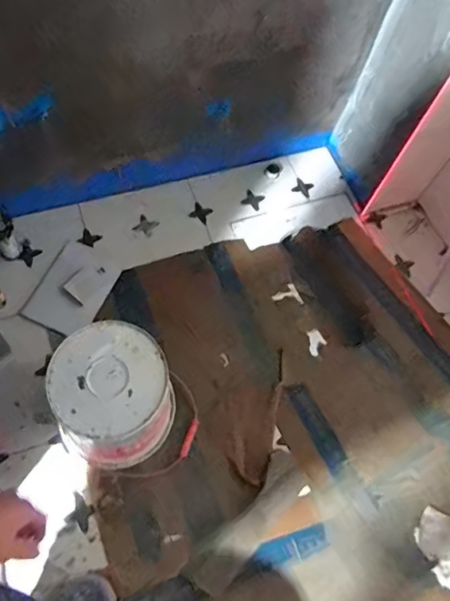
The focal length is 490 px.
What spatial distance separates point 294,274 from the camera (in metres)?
1.684

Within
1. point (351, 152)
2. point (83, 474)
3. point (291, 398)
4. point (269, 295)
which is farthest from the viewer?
point (351, 152)

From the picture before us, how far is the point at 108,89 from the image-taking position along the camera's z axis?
1.328 m

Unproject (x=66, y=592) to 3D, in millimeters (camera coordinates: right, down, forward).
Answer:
(-381, 693, 1181)

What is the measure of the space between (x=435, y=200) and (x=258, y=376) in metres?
0.836

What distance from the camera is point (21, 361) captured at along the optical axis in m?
1.450

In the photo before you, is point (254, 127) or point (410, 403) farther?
point (254, 127)

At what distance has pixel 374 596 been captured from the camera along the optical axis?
4.286ft

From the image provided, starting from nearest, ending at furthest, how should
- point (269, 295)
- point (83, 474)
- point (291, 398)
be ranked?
1. point (83, 474)
2. point (291, 398)
3. point (269, 295)

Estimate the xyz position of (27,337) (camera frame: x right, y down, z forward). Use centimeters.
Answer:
(-61.5, 11.2, 148.6)

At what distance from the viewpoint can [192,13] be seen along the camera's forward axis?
118.8 cm

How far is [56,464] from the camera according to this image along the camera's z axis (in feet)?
4.321

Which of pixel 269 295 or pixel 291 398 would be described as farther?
pixel 269 295

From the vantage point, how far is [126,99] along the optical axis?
4.548 ft

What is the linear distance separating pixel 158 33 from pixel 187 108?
0.290 metres

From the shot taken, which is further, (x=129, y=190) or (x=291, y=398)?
(x=129, y=190)

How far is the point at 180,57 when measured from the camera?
1311 mm

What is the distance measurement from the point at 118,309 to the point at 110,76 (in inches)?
27.28

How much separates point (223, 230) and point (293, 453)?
758 mm

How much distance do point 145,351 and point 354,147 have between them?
3.757 ft

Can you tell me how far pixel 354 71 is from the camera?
152.5 centimetres

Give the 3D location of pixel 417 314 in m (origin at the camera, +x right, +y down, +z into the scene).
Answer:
(0.660, 0.045, 1.718)

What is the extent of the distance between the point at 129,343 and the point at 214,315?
1.538 feet
